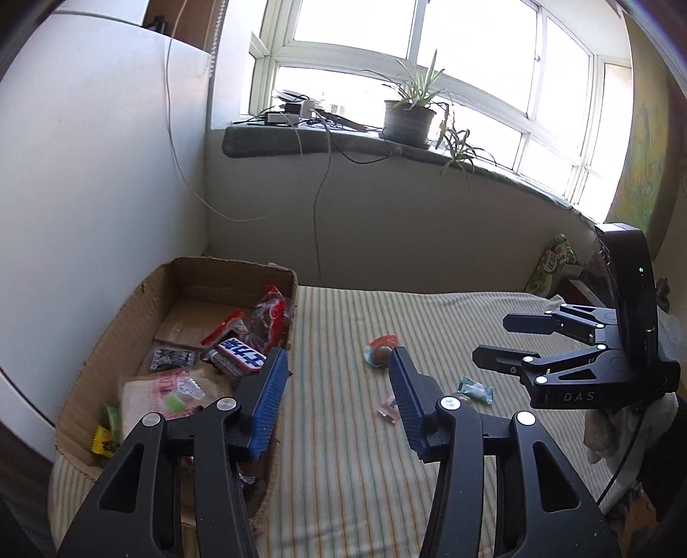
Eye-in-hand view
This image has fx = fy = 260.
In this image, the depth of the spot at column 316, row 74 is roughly 1008 millimeters.
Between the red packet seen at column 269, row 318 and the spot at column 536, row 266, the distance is 1065 millimeters.
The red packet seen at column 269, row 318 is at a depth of 225 millimeters.
